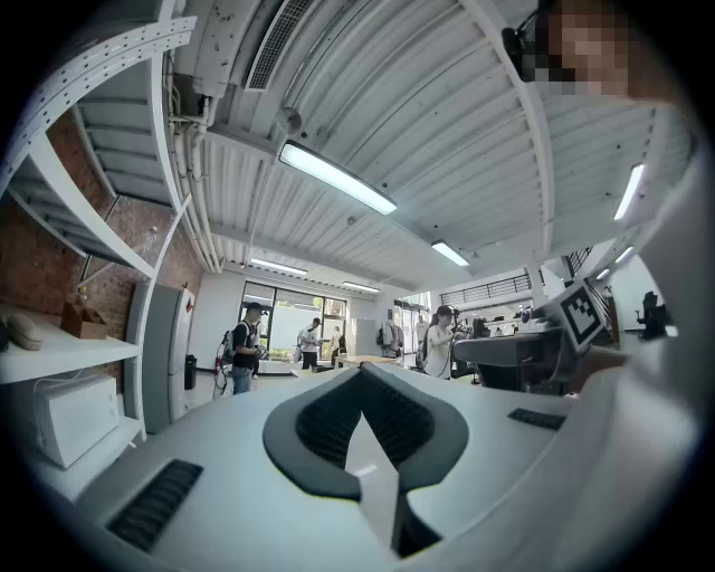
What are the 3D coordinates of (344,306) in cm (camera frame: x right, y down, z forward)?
(-51.4, 78.7, 556.3)

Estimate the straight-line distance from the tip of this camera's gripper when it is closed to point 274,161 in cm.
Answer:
180.0

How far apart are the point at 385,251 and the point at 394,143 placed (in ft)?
7.024

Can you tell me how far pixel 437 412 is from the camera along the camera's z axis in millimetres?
51

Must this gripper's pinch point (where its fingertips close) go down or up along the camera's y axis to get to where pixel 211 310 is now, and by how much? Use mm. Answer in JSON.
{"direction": "down", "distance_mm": 616}

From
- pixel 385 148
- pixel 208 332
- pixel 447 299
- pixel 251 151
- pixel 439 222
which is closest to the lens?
pixel 251 151

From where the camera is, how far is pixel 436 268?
396.7cm

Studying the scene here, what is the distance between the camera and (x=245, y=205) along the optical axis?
202.0 cm

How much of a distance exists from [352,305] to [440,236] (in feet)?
12.206

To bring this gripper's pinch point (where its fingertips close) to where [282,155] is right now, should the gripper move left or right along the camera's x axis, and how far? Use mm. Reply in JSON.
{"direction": "left", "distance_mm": 603}

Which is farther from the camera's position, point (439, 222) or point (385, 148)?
point (439, 222)

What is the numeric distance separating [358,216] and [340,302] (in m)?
3.606

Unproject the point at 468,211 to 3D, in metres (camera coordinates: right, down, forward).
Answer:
(1.551, -1.023, 2.061)

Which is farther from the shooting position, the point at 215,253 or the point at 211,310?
the point at 211,310

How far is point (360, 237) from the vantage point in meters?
2.856

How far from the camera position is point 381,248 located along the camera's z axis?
3192mm

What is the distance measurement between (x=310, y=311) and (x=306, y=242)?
2836 millimetres

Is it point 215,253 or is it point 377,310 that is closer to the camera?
point 215,253

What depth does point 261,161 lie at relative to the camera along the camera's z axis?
1.413 metres

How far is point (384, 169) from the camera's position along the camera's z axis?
157.9 centimetres

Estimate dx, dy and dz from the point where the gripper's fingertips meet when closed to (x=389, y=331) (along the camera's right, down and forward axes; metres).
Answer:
(1.098, 1.769, 6.066)

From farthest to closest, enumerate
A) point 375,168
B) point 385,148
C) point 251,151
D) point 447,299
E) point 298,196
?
point 447,299 > point 298,196 > point 375,168 > point 385,148 > point 251,151

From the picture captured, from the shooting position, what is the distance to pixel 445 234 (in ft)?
8.567

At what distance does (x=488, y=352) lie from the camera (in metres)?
0.150

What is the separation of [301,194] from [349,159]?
799 millimetres

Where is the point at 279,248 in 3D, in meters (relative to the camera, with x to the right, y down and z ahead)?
(-1.512, -0.654, 2.970)

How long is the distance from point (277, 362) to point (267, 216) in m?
3.805
